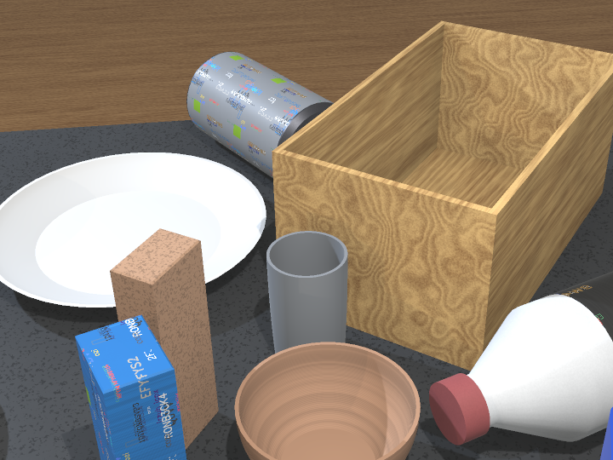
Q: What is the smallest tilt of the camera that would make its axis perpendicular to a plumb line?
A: 34°
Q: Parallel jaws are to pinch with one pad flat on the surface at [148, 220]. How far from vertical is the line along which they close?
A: 0°
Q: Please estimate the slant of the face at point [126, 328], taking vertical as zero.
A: 90°
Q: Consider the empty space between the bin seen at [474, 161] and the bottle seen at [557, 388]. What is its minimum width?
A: 10 mm
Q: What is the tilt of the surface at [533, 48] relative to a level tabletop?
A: 90°
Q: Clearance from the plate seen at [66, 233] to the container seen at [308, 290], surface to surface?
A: 50 mm
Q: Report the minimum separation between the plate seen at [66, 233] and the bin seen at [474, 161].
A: 27 mm
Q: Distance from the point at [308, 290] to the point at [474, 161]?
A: 257 mm
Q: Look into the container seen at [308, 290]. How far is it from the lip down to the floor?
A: 58 mm
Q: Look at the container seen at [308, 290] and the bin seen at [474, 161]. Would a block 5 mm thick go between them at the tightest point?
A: yes
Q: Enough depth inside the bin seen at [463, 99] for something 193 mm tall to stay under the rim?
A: no
